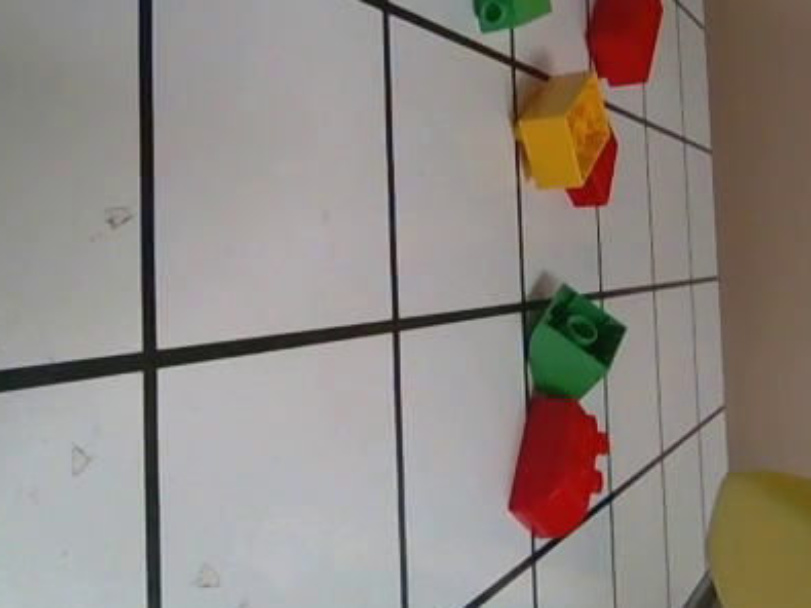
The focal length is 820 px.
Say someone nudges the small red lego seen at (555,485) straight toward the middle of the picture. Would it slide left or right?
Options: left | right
left
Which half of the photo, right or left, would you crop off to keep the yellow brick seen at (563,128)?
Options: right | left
left
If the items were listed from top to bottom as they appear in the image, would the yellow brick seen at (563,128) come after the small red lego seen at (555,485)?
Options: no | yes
no
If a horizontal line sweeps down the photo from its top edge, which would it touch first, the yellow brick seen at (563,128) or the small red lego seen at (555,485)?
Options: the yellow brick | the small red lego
the yellow brick
